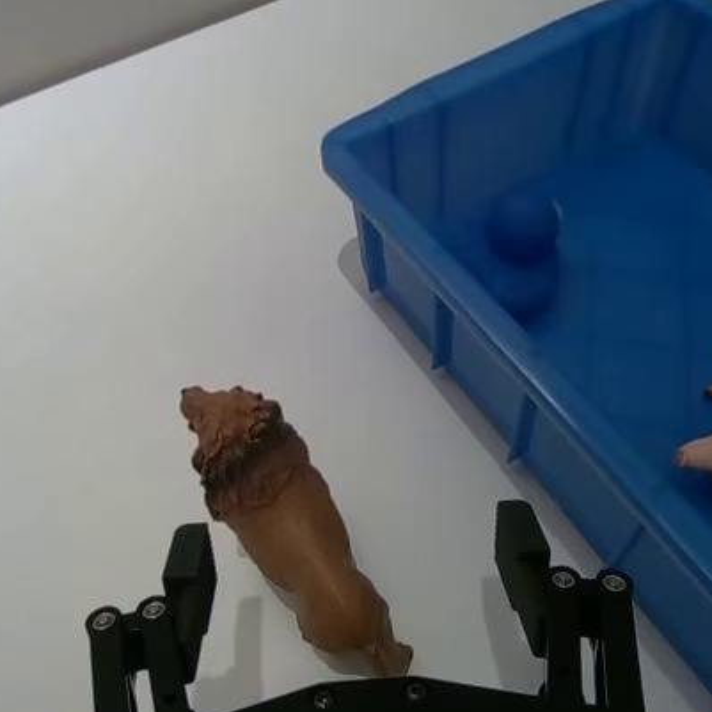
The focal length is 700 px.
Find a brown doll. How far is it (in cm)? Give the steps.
Pixel: (288, 526)
Edges: (248, 554), (338, 508)
Apparent size = sqrt((338 - 248)**2 + (554 - 508)**2) = 101 px
Actual size ~ 2.7 cm
Depth = focal length * actual size / apparent size = 700 * 2.7 / 101 = 18.7 cm
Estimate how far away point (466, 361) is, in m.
0.245
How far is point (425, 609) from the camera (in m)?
0.221
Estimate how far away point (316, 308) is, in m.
0.297
